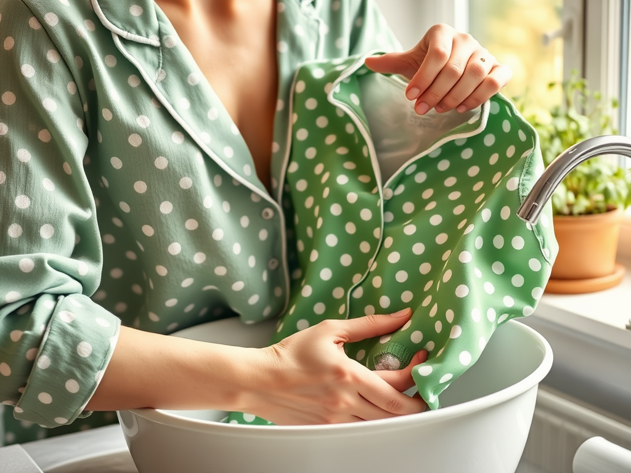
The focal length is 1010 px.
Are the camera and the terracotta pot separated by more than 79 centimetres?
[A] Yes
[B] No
A
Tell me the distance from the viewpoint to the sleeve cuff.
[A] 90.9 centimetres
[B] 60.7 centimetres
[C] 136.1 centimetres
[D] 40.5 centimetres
A
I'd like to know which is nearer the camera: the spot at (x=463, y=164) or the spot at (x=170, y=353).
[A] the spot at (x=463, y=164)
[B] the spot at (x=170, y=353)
B
